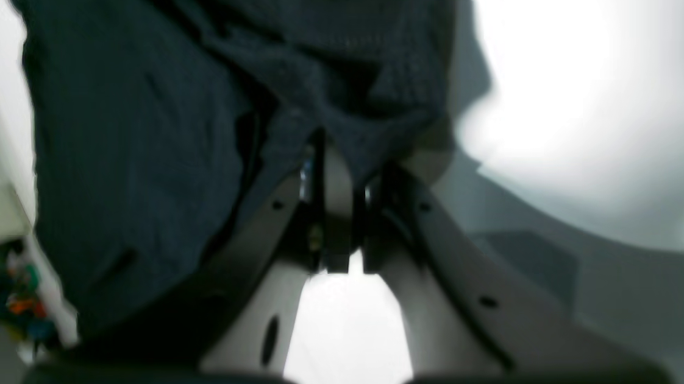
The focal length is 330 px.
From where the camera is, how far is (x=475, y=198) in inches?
4.13

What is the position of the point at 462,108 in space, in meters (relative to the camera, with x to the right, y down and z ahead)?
(0.036, -0.025, 0.099)

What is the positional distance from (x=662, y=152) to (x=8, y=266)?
3.673 ft

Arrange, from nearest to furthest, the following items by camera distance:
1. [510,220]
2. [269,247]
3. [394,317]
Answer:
[269,247] → [510,220] → [394,317]

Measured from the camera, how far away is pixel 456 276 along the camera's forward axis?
62 mm

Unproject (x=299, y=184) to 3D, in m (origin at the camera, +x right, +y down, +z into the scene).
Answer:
(-0.012, -0.002, 0.091)

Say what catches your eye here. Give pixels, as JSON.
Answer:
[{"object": "T-shirt", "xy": [141, 145]}]

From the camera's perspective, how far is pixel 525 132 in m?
0.090

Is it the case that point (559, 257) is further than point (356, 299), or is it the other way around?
point (356, 299)

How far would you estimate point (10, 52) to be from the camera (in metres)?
0.432

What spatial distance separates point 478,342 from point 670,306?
0.071 metres

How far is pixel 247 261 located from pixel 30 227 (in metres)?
0.833

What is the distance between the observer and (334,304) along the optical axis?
6.35 inches

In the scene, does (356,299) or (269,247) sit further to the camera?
(356,299)

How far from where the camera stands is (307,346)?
7.28 inches

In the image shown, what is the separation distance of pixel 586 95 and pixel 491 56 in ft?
0.086

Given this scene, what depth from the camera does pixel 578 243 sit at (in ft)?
0.299

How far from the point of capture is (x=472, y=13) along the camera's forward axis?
9.1 cm
